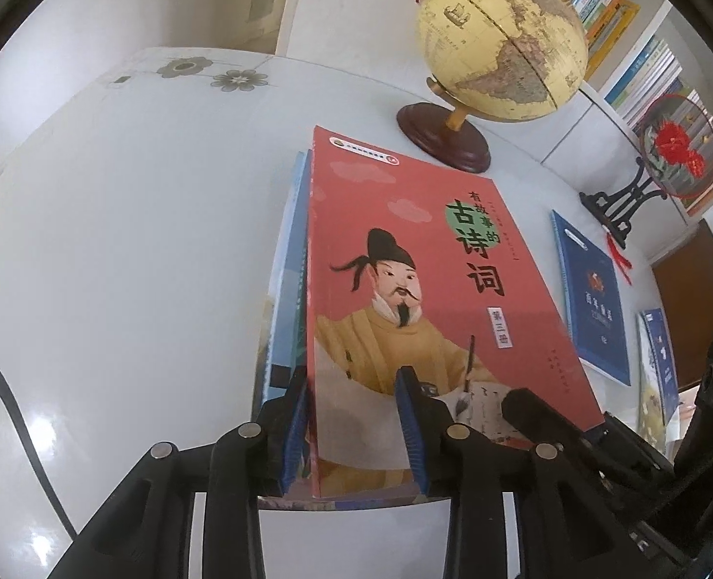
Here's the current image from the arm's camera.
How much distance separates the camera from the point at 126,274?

~16 cm

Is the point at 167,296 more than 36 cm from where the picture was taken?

no

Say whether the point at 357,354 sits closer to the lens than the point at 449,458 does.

no

